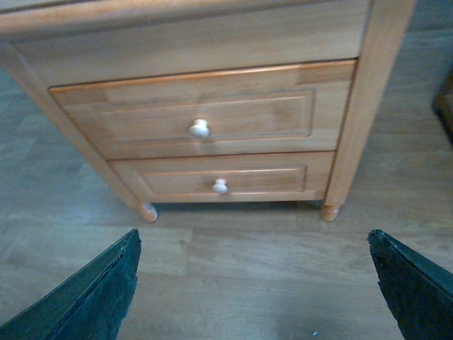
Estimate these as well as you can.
Which side of the round pale knob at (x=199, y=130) is its far side from the gripper, left or right, as the camera sees it?
a. left
b. right
a
Placing a thin print of this photo face up on a lightbox and looking down, which side would the wooden drawer at (x=312, y=31) appear on: right or left?
a. right
b. left
a
